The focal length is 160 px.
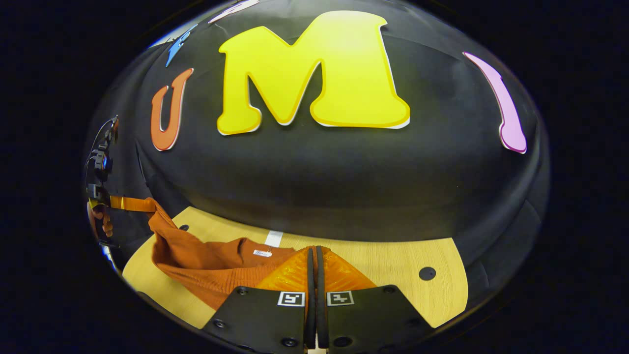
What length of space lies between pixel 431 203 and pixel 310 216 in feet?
0.905

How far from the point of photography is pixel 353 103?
0.199 meters

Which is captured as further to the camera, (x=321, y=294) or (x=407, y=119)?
(x=407, y=119)

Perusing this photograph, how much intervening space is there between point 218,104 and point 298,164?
0.234 meters

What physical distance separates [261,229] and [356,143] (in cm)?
44.3

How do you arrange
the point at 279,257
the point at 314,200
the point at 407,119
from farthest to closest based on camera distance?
the point at 279,257
the point at 314,200
the point at 407,119

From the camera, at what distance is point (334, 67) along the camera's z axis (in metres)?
0.175

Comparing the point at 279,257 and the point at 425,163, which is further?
the point at 279,257

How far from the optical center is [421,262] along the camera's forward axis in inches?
12.08

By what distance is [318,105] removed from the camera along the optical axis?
0.212 metres

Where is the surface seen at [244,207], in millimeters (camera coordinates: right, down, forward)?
(-196, 81, 397)

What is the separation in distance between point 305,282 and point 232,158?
0.307 metres

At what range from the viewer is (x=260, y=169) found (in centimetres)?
29.7

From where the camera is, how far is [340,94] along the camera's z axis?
7.75 inches

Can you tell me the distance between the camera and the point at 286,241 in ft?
1.468

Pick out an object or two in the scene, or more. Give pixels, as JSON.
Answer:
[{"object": "garment", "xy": [211, 268]}]

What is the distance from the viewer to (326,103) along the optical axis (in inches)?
8.21

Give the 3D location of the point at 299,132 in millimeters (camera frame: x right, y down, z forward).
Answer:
(-26, -90, 241)
